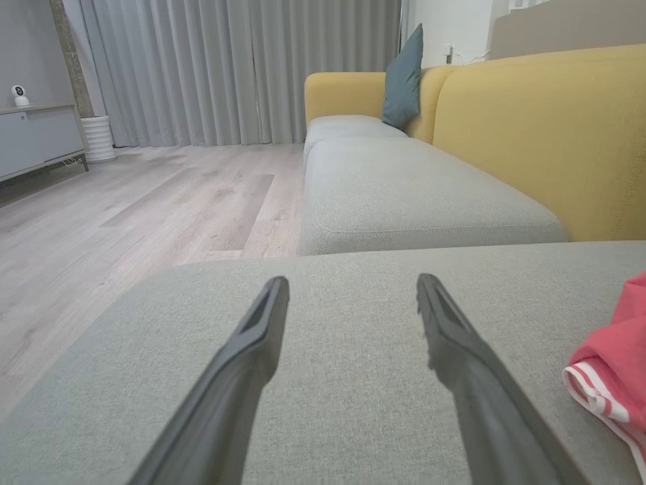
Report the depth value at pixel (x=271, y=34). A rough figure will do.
~3.3 m.
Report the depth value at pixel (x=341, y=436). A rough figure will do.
~0.2 m.
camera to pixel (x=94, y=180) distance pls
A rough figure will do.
~2.4 m.
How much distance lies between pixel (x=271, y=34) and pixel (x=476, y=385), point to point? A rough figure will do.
~3.9 m.
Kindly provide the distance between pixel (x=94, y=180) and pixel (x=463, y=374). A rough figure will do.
~2.9 m.
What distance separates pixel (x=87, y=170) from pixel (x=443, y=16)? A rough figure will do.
~2.9 m.
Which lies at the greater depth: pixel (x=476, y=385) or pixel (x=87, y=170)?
Pixel (x=87, y=170).
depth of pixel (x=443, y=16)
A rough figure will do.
~2.2 m.
